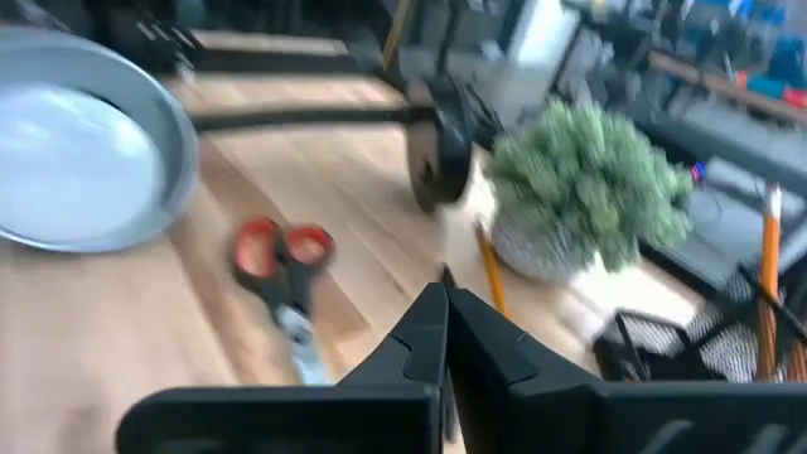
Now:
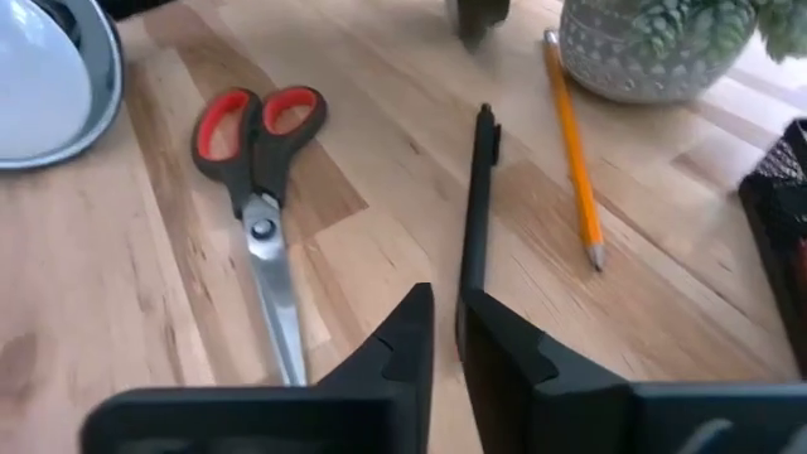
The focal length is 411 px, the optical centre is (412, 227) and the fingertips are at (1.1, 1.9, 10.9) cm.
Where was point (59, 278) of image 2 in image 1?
[118, 356]
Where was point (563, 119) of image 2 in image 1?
[493, 281]
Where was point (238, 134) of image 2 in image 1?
[268, 255]
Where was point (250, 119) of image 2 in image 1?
[275, 245]
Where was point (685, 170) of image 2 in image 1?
[564, 328]
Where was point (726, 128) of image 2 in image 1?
[585, 305]
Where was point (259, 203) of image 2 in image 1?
[292, 314]
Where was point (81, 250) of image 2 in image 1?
[132, 333]
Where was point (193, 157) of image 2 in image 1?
[229, 268]
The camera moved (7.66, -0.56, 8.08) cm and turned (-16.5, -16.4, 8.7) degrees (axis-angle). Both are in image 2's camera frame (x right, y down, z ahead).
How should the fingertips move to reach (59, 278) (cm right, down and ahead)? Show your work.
In image 1: (118, 356)
Lens distortion: small
With the camera's turn undone = (118, 356) rotated by (16.5, 16.4, -8.7) degrees = (289, 252)
Disparity in x = 289 - 59 = 230 px
Pixels from centre = 289 - 412 = -123 px
Depth = (focal length * move right - pixels from centre * move ahead) / disparity = (411 * 7.66 - (-123) * 8.08) / 230 = (3148.26 - (-993.84)) / 230 = 4142.1 / 230 = 18.0 cm
Right of the camera: about -15.7 cm
Down from the camera: about 2.3 cm
From the fingertips = (right, down, depth) - fingertips = (-15.7, 2.3, 18.0) - (1.1, 1.9, 10.9) = (-16.8, 0.4, 7.1) cm
If I closed now, would that point be between the fingertips? no
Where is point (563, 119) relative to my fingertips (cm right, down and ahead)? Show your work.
In image 1: (493, 281)
Lens distortion: small
With the camera's turn undone = (493, 281) rotated by (16.5, 16.4, -8.7) degrees = (627, 136)
Disparity in x = 627 - 563 = 64 px
Pixels from centre = 627 - 412 = 215 px
Depth = (focal length * move right - pixels from centre * move ahead) / disparity = (411 * 7.66 - 215 * 8.08) / 64 = (3148.26 - 1737.2) / 64 = 1411.06 / 64 = 22.0 cm
Right of the camera = (x - centre x) * depth / focal length = (563 - 412) * 22.0 / 411 = 8.1 cm
Down from the camera = (y - centre y) * depth / focal length = (119 - 227) * 22.0 / 411 = -5.8 cm
From the fingertips = (right, down, depth) - fingertips = (8.1, -5.8, 22.0) - (1.1, 1.9, 10.9) = (7.0, -7.7, 11.1) cm
If I closed now, would that point be between the fingertips? no
